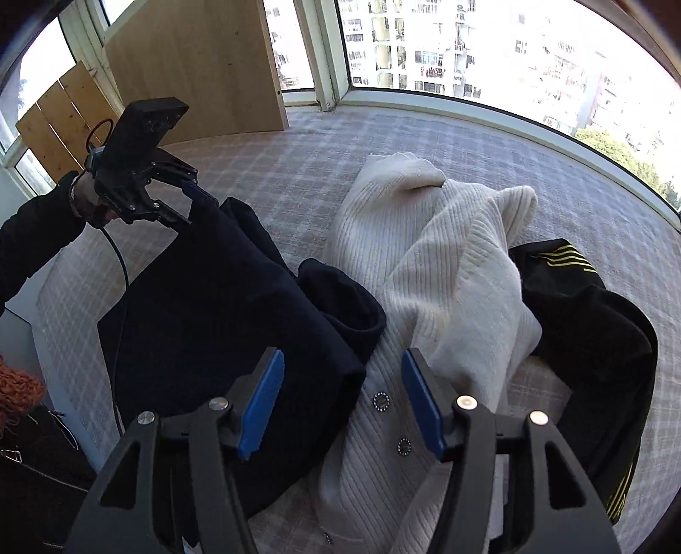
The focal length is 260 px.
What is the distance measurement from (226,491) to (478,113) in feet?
2.00

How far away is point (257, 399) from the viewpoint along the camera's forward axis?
0.08 m

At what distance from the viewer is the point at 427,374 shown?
0.09 m

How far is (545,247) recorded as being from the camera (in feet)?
0.68

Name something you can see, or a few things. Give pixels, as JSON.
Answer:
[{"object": "white ribbed cardigan", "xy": [447, 273]}, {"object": "wooden board", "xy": [192, 64]}]

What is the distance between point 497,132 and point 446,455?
57.7cm

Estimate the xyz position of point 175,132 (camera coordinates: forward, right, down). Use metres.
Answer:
(0.439, -0.380, -0.351)

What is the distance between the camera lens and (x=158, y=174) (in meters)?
0.21

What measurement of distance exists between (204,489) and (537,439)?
0.297ft

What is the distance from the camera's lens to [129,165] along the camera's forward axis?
7.03 inches

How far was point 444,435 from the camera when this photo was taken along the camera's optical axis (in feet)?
0.21

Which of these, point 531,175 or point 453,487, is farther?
point 531,175

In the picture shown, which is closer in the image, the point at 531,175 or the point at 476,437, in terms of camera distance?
the point at 476,437

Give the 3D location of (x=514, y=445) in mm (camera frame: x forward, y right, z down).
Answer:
(58, 56, 51)

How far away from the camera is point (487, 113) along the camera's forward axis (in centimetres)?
39.0

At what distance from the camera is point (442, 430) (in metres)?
0.07

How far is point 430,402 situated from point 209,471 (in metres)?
0.07
